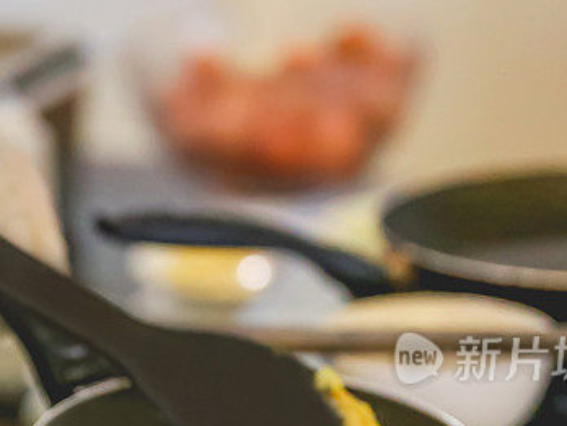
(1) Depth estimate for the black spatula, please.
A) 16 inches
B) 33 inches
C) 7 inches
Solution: B
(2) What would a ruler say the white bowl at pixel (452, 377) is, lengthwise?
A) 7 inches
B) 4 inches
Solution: B
